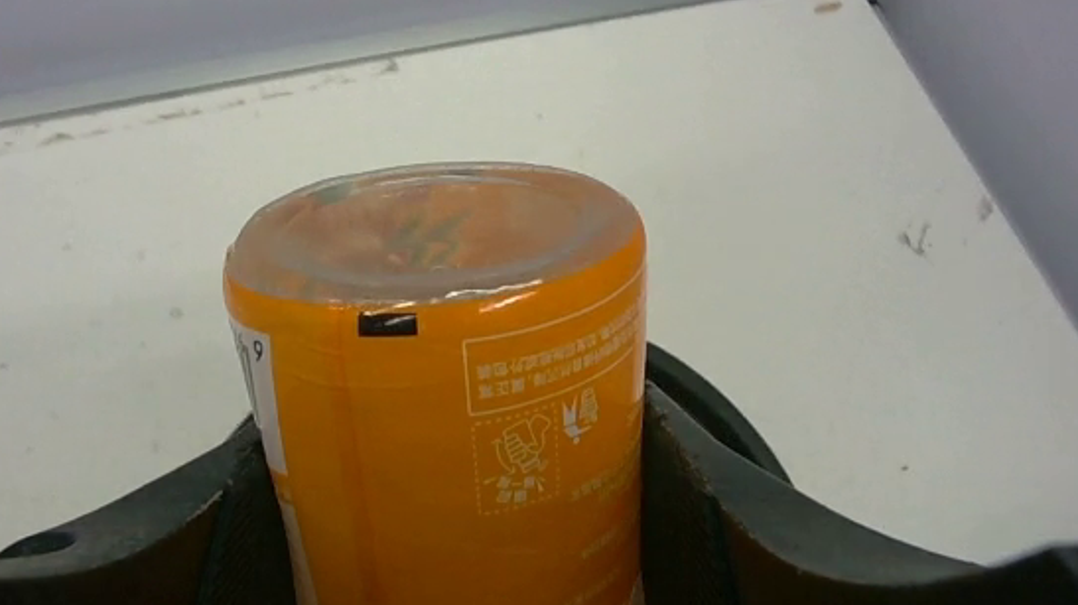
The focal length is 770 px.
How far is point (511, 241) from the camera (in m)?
0.116
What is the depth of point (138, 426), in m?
0.446
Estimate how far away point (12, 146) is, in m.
0.499
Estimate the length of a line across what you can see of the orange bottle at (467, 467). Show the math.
Physical span ≈ 5.6 cm
Opposite edges: (269, 467), (639, 467)
Span in the image = 639 - 269 = 370 px
